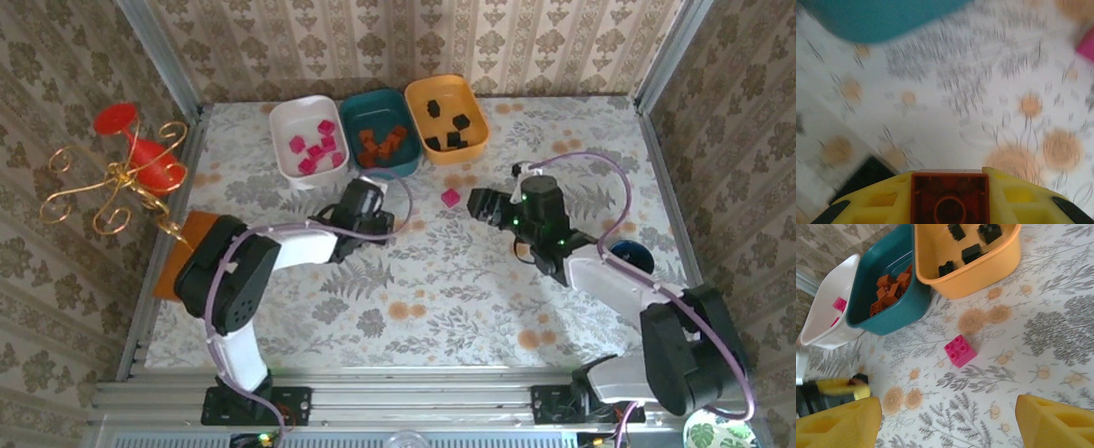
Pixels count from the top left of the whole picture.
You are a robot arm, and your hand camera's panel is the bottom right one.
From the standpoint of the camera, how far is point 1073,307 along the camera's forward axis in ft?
0.692

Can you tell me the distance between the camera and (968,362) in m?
0.248

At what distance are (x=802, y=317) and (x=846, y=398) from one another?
643 mm

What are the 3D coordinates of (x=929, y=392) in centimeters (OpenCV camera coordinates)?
(-2.3, 8.0, 25.8)

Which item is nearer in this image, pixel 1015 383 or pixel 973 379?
pixel 1015 383

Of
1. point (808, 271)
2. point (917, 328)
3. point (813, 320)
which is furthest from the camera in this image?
point (808, 271)

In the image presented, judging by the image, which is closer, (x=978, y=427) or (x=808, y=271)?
(x=978, y=427)

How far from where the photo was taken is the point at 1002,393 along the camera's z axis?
209 millimetres

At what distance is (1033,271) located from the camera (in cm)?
25.8

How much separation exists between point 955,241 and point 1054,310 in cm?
25.6

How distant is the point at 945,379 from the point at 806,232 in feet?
1.941

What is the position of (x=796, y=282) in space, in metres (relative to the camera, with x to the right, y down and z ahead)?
(-0.563, -0.201, 0.675)

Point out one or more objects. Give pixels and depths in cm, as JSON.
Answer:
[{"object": "orange tray", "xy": [981, 275], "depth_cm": 25.6}, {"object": "lego", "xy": [960, 349], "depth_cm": 23.6}, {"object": "teal tray", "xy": [898, 317], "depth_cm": 30.7}]

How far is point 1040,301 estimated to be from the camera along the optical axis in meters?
0.234

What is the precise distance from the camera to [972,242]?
351mm

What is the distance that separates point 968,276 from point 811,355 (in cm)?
48.8

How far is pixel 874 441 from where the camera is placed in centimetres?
8.8

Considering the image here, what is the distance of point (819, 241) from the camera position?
0.538 metres
